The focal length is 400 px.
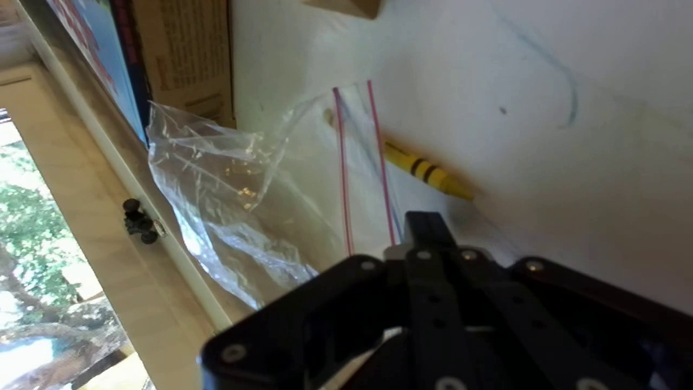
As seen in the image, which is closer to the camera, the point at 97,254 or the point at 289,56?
the point at 289,56

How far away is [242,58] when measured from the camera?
0.246 m

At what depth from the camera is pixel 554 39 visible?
0.106 metres

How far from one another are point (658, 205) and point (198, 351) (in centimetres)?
33.3

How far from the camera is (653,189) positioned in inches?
4.09

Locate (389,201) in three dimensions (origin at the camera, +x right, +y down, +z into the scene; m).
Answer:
(0.019, 0.003, 0.195)

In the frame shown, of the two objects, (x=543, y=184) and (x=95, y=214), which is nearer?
(x=543, y=184)

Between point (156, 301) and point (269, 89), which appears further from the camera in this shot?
point (156, 301)

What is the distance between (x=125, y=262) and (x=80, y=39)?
0.616 ft

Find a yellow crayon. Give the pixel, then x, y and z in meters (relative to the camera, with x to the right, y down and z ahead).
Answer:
[425, 168], at (0.030, -0.011, 0.158)

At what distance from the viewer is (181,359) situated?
32.4 cm

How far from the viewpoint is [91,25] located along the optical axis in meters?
0.235

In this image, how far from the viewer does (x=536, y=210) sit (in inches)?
5.26

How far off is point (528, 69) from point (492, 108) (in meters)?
0.017

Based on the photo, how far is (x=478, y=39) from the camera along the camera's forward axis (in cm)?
12.2

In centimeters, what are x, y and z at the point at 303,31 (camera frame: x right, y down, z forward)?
(-2.2, -7.8, 18.7)

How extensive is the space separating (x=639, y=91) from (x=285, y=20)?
15.3cm

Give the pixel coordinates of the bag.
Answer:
[243,201]

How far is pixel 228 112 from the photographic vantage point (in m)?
0.286
